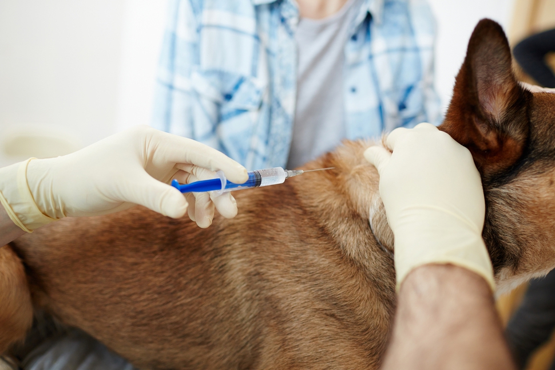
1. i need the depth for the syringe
34.9 cm
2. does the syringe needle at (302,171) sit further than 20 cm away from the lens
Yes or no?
yes
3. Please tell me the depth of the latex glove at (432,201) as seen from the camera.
30.5 cm
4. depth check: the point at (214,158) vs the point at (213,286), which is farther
the point at (213,286)
